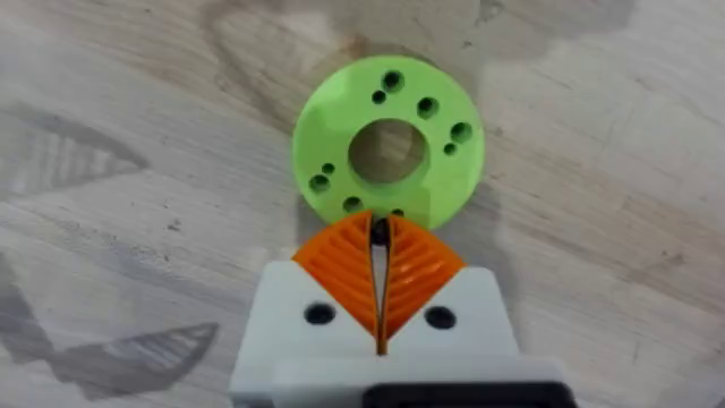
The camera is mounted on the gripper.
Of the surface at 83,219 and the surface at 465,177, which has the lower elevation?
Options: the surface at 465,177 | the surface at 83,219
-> the surface at 83,219
